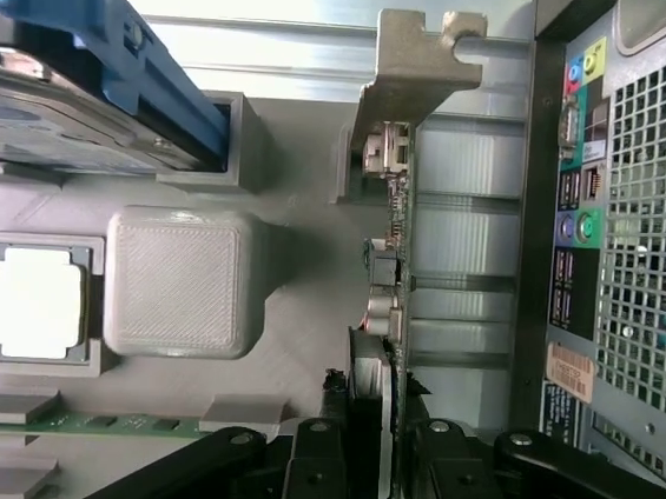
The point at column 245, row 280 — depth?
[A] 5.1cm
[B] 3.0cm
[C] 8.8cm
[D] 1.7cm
C
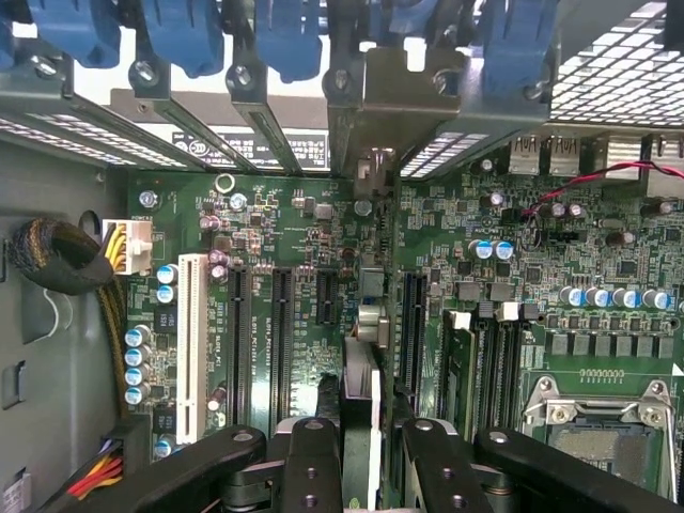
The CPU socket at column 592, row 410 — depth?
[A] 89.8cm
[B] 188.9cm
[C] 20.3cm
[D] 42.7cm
C
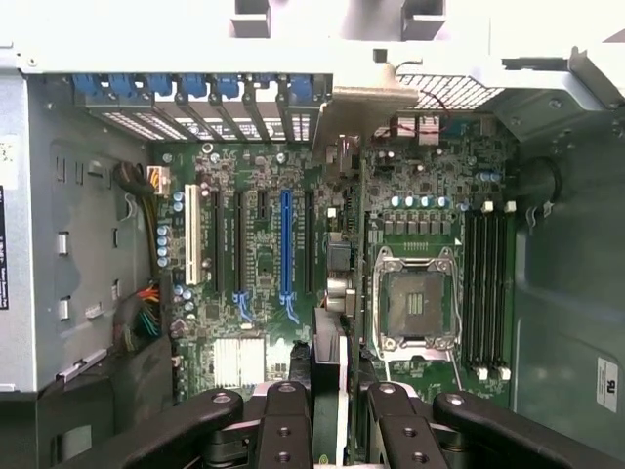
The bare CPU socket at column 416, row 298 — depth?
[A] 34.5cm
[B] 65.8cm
A
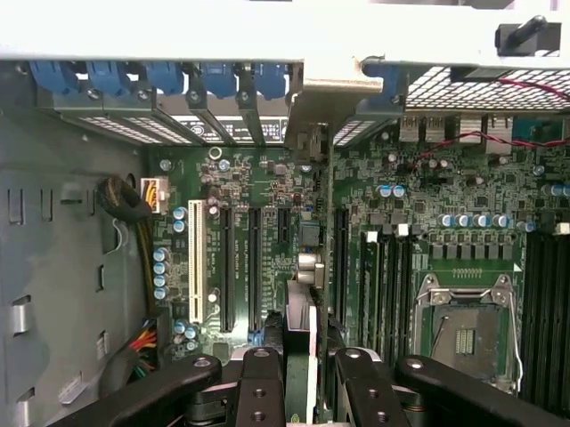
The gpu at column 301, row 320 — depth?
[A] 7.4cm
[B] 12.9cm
B
